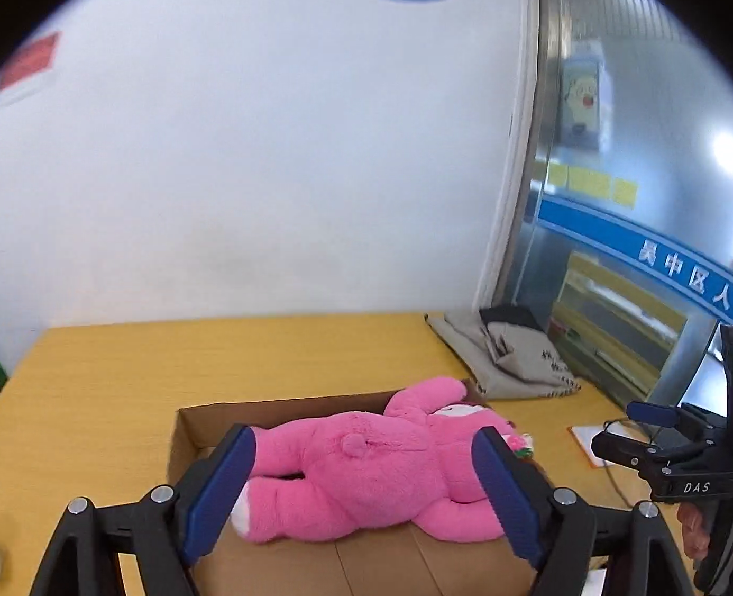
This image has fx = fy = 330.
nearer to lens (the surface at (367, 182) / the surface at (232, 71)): the surface at (232, 71)
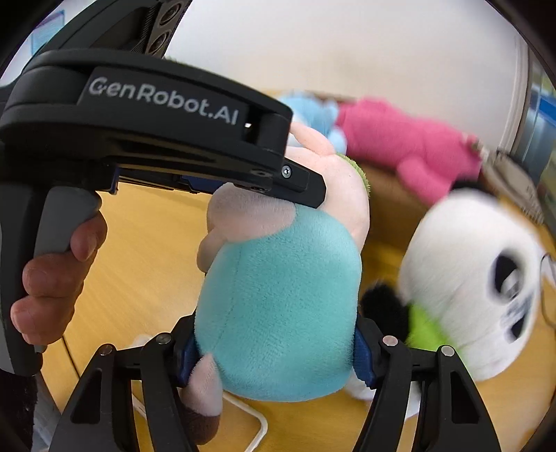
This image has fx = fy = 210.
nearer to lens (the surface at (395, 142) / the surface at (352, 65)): the surface at (395, 142)
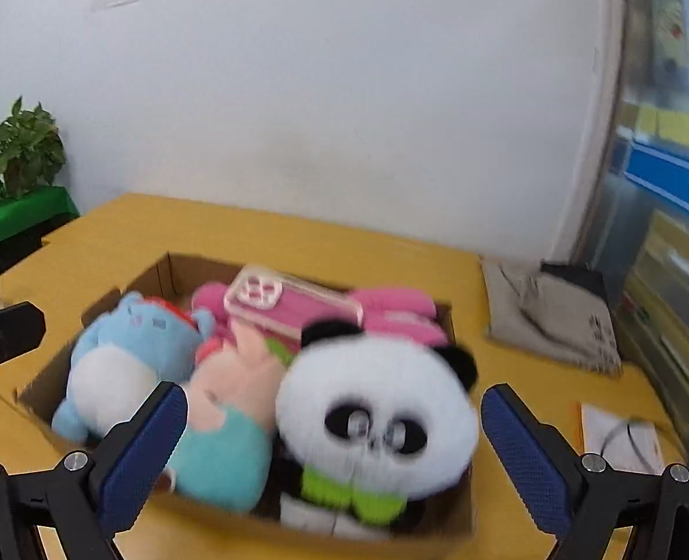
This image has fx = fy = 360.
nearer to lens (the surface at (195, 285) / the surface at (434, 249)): the surface at (195, 285)
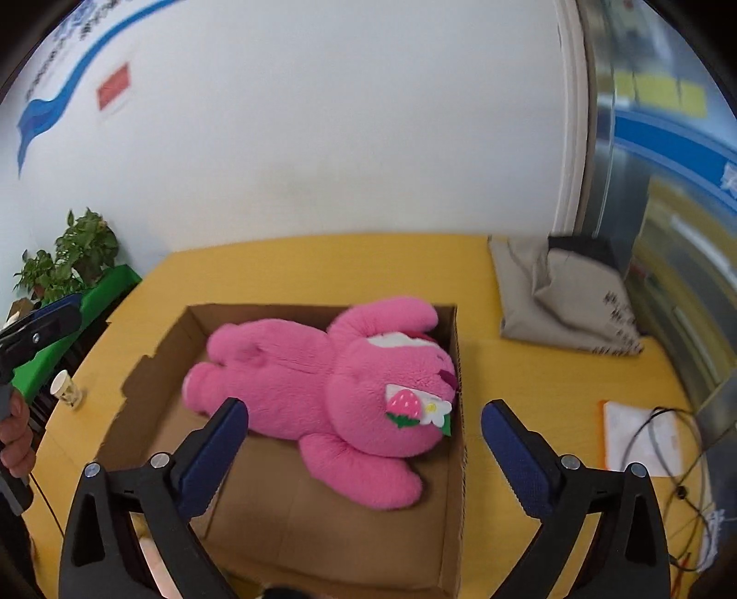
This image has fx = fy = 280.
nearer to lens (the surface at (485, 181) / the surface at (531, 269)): the surface at (531, 269)
